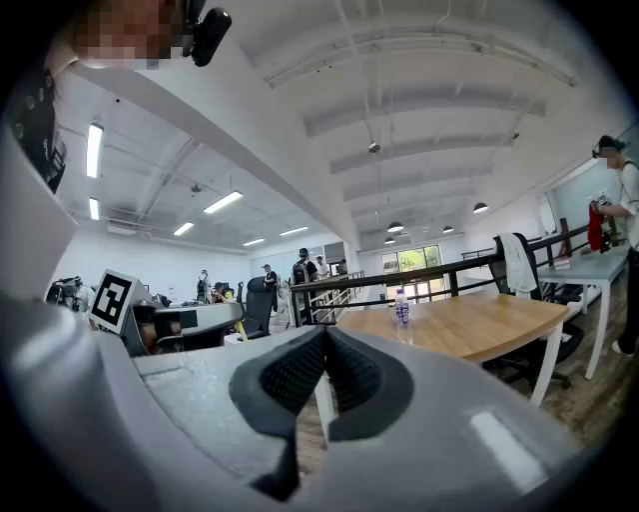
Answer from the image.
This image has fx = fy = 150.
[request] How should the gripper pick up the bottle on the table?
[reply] Gently around its middle, keeping it upright.
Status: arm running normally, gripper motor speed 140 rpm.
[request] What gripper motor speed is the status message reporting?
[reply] 140 rpm
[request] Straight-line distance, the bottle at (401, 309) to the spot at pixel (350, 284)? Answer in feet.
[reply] Roughly 2.4ft in a straight line.
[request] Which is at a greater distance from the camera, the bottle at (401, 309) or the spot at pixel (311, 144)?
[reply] The spot at pixel (311, 144) is further away.
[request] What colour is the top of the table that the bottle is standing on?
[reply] Light brown, like wood.
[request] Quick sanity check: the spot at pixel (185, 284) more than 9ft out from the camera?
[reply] yes
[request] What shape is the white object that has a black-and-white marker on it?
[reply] It looks like a cube with flat, square faces.
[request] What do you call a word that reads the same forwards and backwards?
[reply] A palindrome
